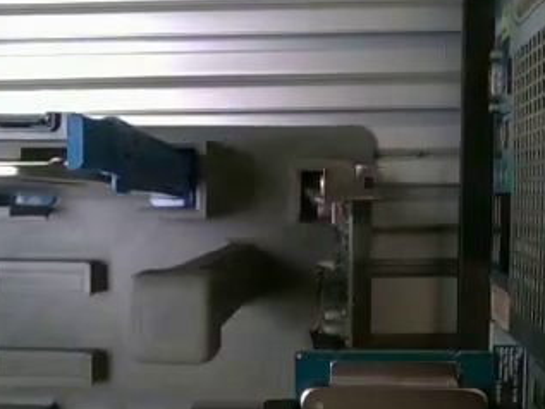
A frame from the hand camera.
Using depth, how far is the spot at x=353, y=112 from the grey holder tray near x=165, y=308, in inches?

roughly 6.9 in

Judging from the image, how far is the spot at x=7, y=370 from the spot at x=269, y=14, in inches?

roughly 9.1 in

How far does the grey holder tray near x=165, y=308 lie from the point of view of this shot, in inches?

roughly 8.6 in

